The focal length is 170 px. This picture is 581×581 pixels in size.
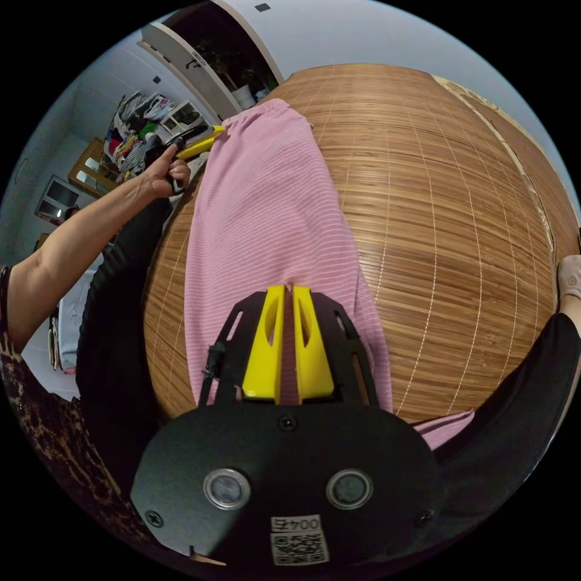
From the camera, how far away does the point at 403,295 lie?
0.489ft

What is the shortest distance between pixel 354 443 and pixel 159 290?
1.281 ft

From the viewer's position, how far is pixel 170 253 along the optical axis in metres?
0.295

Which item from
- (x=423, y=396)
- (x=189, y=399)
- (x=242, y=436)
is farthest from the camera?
(x=189, y=399)

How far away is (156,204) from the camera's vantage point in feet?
1.332

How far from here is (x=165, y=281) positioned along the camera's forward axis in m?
0.284

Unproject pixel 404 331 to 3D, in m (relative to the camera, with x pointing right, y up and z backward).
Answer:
(0.110, -0.035, -0.143)

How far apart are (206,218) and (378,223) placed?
26.6 cm

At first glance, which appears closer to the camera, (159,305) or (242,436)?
(242,436)

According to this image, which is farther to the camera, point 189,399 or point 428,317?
point 189,399

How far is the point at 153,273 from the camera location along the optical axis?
0.311 meters

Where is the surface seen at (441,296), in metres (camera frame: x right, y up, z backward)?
(0.152, -0.001, -0.133)

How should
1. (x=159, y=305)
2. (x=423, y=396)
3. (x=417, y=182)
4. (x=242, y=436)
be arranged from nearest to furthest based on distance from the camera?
1. (x=242, y=436)
2. (x=423, y=396)
3. (x=417, y=182)
4. (x=159, y=305)

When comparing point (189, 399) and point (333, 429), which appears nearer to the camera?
point (333, 429)

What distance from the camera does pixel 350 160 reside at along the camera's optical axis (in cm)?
19.8

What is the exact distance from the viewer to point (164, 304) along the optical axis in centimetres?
27.3

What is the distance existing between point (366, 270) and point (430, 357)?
0.113 m

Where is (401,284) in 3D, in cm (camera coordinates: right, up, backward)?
(11.0, 1.1, -15.2)

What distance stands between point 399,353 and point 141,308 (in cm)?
49.4

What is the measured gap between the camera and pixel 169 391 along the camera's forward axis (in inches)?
9.39

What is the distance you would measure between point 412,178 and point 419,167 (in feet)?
0.108

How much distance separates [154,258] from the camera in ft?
1.058

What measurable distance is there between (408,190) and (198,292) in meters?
0.319
